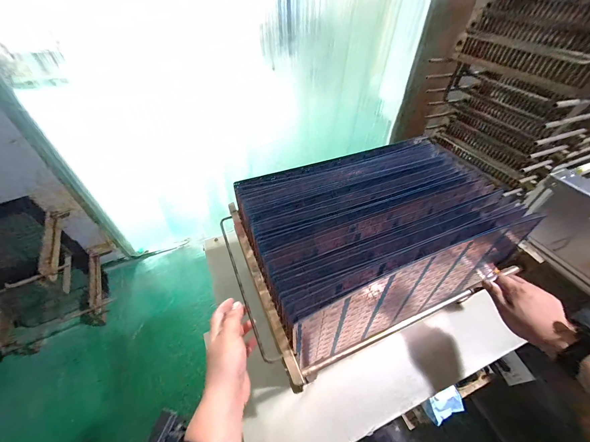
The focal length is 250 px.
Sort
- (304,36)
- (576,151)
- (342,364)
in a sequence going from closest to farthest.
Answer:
(342,364) → (576,151) → (304,36)

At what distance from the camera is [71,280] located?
4.292ft

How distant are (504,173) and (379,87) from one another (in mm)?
1074

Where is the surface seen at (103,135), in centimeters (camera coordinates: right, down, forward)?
(-98.7, -44.2, 130.6)

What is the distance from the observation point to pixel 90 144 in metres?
1.287

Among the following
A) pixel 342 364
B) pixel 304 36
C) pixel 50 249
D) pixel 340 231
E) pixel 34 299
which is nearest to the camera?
pixel 340 231

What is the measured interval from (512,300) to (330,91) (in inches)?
57.08

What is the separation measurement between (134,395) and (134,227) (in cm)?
93.4

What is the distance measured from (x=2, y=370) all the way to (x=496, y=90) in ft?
8.752

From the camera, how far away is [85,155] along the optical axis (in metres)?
1.292

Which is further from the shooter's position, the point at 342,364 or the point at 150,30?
the point at 150,30

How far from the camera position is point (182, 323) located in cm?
157.5

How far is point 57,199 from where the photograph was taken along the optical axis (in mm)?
1260

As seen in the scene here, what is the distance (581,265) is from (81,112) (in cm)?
192.1

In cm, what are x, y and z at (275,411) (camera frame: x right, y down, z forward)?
(-3.9, 38.8, 51.6)

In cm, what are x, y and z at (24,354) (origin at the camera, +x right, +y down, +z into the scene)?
(-140.5, 69.6, 131.6)

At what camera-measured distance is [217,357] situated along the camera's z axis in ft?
1.091

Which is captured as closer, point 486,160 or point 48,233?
point 486,160

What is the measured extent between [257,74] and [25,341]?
1864mm

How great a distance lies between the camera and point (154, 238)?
66.87 inches

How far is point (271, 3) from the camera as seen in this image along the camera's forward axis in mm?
1162

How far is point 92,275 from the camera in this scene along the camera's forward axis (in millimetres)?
1451
